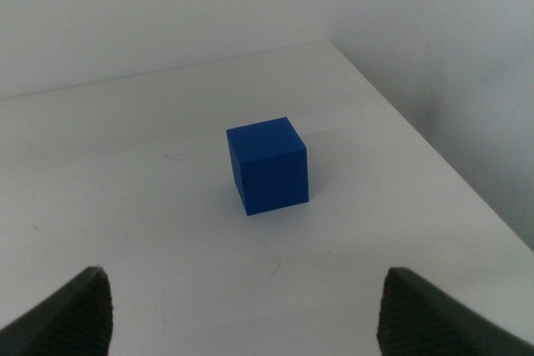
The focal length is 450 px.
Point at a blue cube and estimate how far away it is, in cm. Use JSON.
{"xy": [268, 165], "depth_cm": 32.2}
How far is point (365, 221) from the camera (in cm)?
32.3
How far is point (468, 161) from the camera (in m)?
0.580
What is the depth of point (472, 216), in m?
0.310
